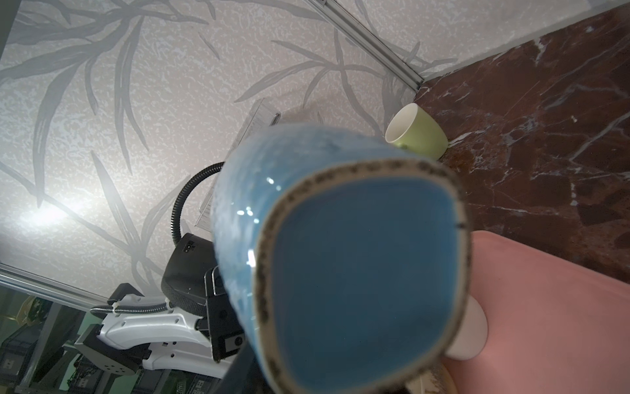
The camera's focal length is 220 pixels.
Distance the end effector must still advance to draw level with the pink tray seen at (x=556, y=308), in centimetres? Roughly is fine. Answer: 9 cm
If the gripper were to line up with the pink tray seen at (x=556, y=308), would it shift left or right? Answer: right
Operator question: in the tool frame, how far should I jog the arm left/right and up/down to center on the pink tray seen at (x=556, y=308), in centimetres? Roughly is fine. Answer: right by 25 cm, down by 10 cm
